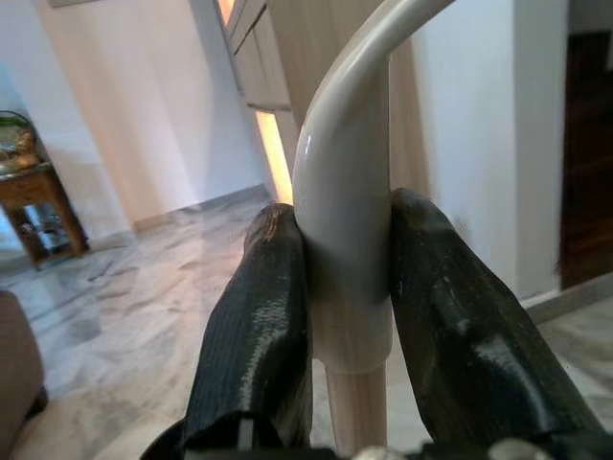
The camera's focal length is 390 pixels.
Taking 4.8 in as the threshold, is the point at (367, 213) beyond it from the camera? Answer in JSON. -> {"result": false}
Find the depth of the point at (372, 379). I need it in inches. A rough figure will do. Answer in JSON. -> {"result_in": 4}
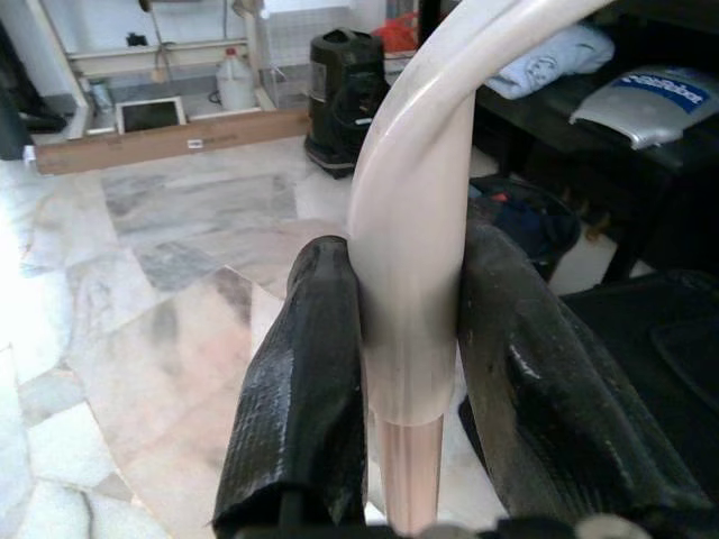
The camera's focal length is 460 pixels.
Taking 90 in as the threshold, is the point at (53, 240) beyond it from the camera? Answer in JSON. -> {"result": false}
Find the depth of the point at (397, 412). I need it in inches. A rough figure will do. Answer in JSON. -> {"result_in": 4}
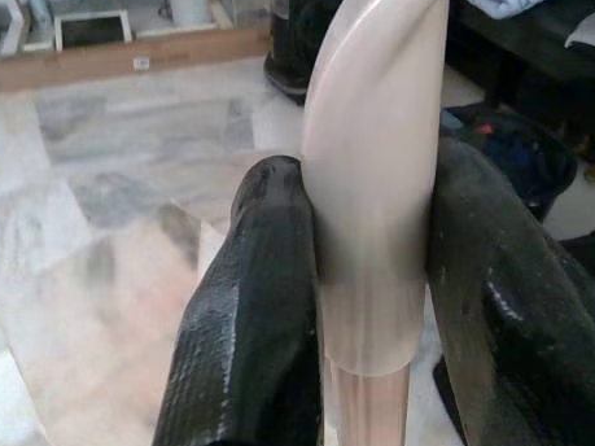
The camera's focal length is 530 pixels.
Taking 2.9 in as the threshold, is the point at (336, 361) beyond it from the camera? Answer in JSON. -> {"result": true}
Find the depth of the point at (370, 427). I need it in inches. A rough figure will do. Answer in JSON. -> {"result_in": 5}
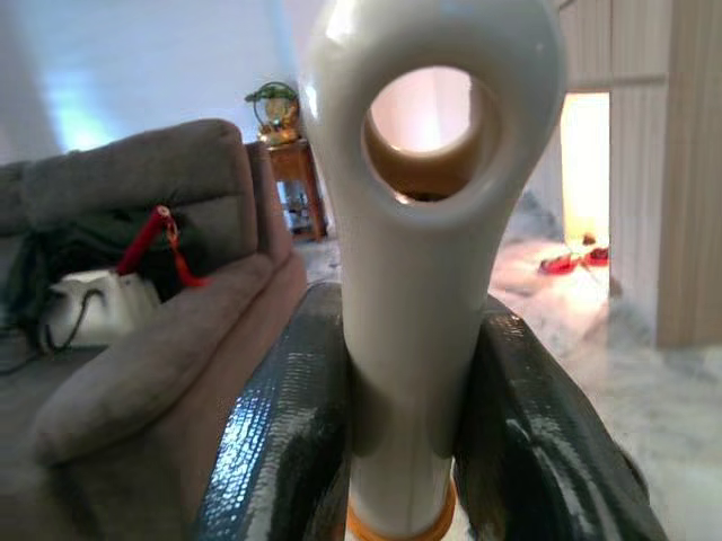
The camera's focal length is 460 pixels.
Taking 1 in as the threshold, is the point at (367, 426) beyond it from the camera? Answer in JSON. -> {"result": true}
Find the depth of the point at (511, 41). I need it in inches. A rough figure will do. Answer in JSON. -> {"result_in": 2}
